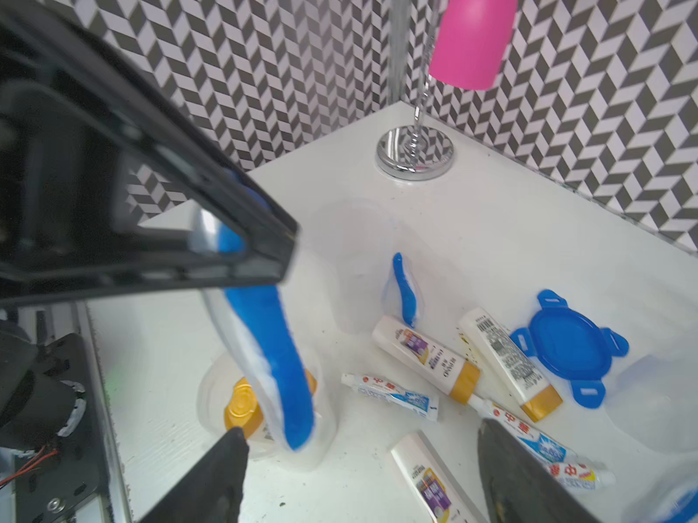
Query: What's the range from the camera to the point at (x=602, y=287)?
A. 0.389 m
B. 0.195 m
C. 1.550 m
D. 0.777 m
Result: A
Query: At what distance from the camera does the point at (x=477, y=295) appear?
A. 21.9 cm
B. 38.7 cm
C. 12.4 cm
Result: B
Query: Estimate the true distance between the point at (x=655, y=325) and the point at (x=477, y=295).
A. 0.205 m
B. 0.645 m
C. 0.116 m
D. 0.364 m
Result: A
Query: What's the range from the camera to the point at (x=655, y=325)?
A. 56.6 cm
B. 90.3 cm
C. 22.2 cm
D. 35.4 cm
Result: D
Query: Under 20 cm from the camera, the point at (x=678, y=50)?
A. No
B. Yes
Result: A
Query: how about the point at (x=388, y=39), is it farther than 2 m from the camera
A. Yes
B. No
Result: B
